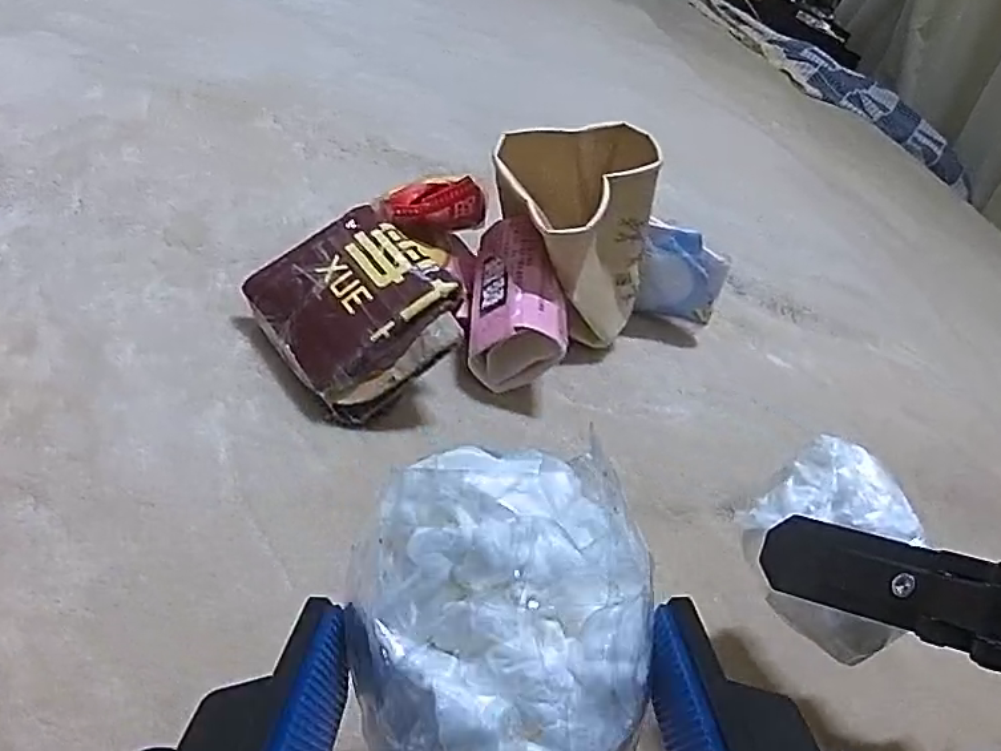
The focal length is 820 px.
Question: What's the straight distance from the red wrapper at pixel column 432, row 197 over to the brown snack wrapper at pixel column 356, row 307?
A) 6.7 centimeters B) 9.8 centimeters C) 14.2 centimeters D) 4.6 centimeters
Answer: A)

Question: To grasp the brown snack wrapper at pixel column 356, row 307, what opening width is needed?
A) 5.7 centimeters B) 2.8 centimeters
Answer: A)

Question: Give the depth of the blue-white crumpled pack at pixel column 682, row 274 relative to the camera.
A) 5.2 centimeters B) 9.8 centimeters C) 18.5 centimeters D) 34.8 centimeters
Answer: D)

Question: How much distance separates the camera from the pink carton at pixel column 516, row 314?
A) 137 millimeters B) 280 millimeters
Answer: B)

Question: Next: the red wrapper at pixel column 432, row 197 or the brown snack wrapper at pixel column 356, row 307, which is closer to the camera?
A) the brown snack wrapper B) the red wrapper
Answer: A)

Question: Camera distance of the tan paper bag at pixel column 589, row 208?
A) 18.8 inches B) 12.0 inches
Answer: B)

